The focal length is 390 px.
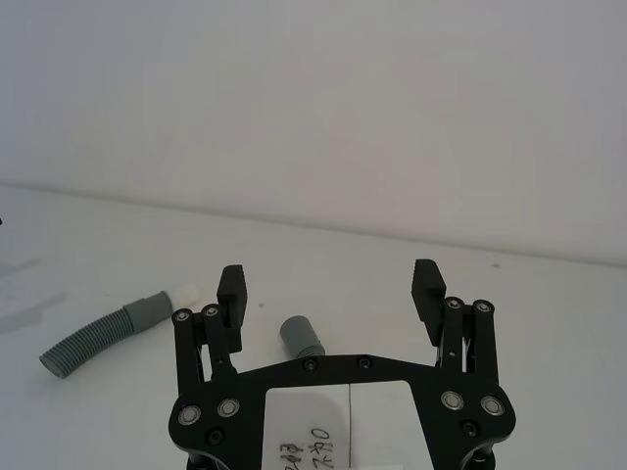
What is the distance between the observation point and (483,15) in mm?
324

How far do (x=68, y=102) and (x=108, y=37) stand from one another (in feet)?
0.345

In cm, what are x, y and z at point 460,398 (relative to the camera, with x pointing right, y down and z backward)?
(4.1, 4.6, -10.8)

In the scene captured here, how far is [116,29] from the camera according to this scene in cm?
39.6

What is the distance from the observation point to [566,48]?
1.071 feet

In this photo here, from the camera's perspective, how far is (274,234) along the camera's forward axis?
0.457 metres

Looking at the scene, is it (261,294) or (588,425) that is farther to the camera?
(261,294)

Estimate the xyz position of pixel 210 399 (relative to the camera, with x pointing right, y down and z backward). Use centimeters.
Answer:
(-3.0, 4.7, -11.0)

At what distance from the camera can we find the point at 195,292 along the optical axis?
1.193 feet

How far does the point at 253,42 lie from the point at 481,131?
24.2cm

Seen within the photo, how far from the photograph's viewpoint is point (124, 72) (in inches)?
16.58

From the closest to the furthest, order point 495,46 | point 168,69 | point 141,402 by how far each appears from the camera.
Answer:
point 141,402
point 495,46
point 168,69

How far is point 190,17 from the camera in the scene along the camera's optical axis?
0.373 m

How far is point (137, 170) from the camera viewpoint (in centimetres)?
49.6

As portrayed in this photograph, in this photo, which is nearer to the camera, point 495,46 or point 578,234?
point 495,46

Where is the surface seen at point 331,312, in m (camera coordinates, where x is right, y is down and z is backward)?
(0.015, 0.072, -0.357)

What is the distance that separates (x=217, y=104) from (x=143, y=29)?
3.96 inches

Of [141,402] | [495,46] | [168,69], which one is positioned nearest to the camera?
[141,402]

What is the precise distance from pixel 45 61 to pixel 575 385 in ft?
2.021

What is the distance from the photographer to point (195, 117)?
436 millimetres

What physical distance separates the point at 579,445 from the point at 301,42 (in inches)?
15.63

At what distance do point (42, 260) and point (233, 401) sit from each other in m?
0.391

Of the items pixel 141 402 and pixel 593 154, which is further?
pixel 593 154
